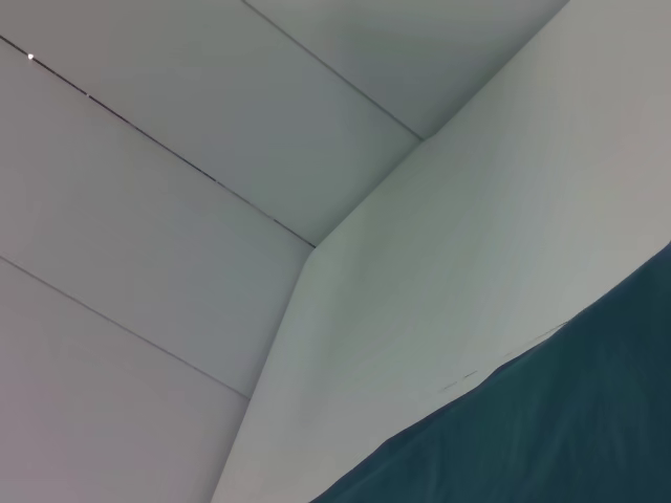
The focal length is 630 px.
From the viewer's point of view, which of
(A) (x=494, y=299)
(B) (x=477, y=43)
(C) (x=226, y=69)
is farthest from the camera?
(C) (x=226, y=69)

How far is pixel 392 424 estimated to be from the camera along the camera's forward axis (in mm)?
614

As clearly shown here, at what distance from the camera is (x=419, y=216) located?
889 millimetres

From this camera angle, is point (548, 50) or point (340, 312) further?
point (340, 312)

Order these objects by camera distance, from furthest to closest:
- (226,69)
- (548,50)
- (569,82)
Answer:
1. (226,69)
2. (548,50)
3. (569,82)

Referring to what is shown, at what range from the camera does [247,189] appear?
125.8cm

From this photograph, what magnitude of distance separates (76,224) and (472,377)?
789mm

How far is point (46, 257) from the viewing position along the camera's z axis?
1.02 metres

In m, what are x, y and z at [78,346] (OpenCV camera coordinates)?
(-0.402, 0.142, 0.976)

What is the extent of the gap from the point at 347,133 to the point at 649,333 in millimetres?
796

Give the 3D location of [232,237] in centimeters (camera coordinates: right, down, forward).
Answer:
(-21.4, -3.2, 124.1)

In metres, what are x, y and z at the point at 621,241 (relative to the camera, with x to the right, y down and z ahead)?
(0.206, -0.009, 0.473)

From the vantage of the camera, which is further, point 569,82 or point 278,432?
point 278,432

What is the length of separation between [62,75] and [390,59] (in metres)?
0.60

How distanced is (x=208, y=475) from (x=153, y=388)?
160 millimetres

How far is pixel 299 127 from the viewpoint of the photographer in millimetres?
1125

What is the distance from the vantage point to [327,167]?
1174mm

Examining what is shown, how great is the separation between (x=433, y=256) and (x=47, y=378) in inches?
23.25

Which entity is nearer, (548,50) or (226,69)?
(548,50)

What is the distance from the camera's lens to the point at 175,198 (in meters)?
1.21

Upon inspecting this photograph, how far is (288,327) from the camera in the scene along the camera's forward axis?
3.804 ft

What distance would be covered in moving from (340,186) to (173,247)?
0.33 metres

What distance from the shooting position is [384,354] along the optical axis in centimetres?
72.6
